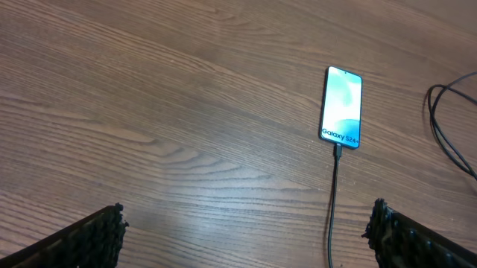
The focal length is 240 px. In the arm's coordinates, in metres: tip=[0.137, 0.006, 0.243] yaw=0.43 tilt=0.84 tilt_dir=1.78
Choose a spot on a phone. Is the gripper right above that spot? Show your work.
Phone: pixel (340, 131)
Going straight down, the gripper lands at: (191, 222)
Gap right in the image: about 0.244 m
Gap up in the image: about 0.154 m
Image right, in the arm's axes = (cos(yaw), sin(yaw)) = (cos(0.43), sin(0.43)) = (0.909, 0.417)
Image up, in the arm's axes = (-sin(yaw), cos(yaw)) = (-0.417, 0.909)
Move = gap right * image right + gap up * image up = 0.244 * (0.909, 0.417) + 0.154 * (-0.417, 0.909) = (0.158, 0.242) m
Goal = tip + move = (0.137, 0.006) + (0.158, 0.242) = (0.295, 0.248) m
Distance to move = sqrt(0.158^2 + 0.242^2) = 0.289 m
Lined up (within 0.02 m)? 0.289 >= 0.02, so no
